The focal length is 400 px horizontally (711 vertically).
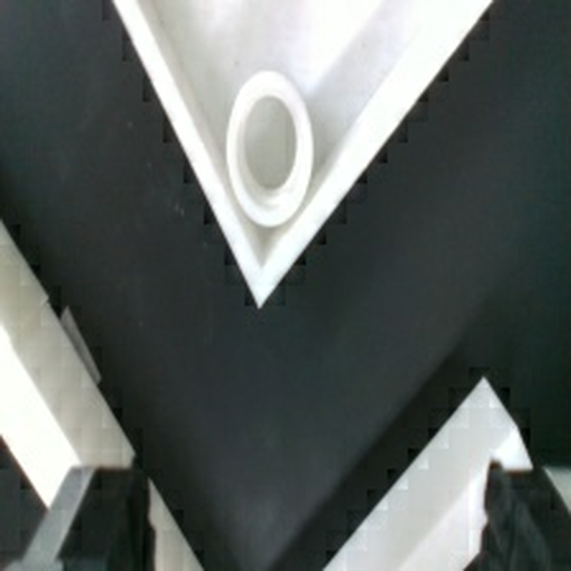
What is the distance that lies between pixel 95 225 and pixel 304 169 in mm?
97

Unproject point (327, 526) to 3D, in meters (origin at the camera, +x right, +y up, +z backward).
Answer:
(0.020, -0.072, -0.210)

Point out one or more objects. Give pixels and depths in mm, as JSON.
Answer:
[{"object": "round socket", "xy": [271, 141], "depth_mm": 175}]

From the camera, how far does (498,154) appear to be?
18.1cm

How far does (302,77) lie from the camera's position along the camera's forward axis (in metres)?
0.172

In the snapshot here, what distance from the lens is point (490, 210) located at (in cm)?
18.5

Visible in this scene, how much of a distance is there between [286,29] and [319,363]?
87mm

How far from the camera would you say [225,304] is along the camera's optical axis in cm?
18.8

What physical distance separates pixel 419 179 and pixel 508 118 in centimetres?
4.1

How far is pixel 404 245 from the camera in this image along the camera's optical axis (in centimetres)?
18.6

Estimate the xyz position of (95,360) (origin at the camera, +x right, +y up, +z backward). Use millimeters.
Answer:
(-91, -21, -189)

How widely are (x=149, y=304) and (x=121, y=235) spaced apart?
0.021 m

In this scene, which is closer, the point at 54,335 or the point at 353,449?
the point at 54,335

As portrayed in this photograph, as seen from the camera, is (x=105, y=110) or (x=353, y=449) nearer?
(x=105, y=110)

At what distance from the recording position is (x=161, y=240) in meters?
0.182

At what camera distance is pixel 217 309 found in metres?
0.188

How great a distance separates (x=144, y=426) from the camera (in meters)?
0.197
